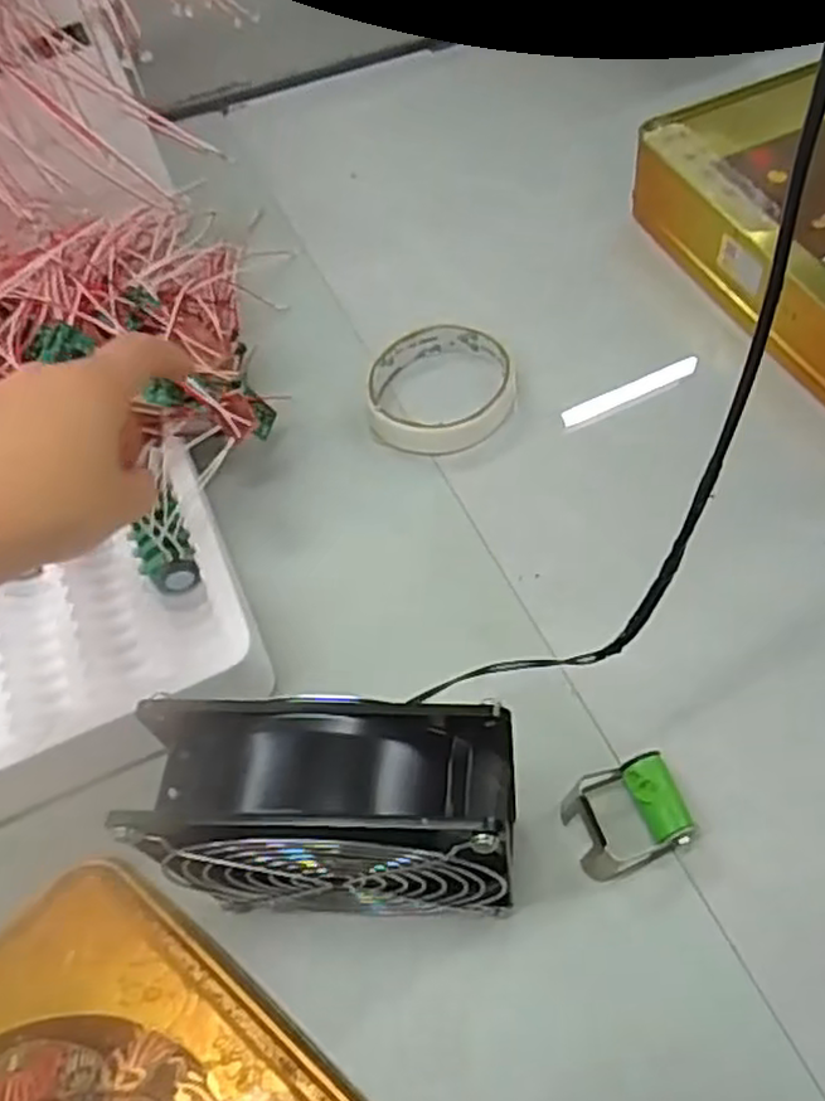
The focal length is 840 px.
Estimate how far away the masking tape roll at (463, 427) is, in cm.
48.0
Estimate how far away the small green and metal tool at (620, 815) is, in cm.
35.0
